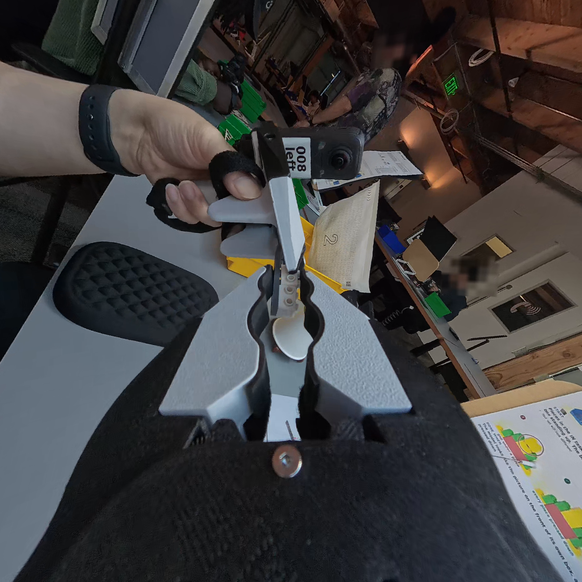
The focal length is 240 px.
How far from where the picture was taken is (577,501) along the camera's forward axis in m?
0.35

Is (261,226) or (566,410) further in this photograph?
(566,410)

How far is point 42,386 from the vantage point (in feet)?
0.68

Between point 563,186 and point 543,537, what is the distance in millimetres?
5180

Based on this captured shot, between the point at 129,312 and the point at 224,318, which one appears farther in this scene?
the point at 129,312

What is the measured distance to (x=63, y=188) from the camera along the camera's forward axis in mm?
596

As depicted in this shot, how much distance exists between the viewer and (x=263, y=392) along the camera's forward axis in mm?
79

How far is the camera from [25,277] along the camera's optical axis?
0.31m

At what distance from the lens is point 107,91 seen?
190 mm

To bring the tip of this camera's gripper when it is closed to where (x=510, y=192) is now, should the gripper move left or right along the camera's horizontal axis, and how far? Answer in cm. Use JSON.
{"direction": "right", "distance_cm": 389.1}

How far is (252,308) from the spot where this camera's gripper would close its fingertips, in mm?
59

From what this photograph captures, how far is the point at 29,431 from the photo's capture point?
19.0 centimetres

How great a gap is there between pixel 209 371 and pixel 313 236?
2.023 ft

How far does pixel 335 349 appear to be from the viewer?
0.267ft

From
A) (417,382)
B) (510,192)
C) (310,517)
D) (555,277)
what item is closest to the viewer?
(310,517)

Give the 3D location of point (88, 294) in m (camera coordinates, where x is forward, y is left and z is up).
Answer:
(0.258, 0.214, -0.003)

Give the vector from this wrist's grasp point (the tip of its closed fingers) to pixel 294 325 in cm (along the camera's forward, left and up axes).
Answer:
(26.0, -0.7, -7.2)

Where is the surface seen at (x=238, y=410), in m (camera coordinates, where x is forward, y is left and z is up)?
(0.069, 0.015, -0.034)

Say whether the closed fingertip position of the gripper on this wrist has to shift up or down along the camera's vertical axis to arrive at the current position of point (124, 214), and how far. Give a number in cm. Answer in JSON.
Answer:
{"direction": "up", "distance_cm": 10.5}

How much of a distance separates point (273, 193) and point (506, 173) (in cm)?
685.5

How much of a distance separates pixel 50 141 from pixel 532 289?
5.19 meters

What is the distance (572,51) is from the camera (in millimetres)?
2629

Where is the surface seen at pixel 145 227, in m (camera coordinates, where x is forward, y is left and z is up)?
(0.388, 0.232, 0.101)

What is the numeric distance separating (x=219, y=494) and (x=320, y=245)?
605 mm

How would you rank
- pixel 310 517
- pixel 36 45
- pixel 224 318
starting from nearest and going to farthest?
pixel 310 517, pixel 224 318, pixel 36 45

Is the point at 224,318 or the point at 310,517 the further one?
the point at 224,318

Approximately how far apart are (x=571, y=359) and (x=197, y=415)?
2.96 meters
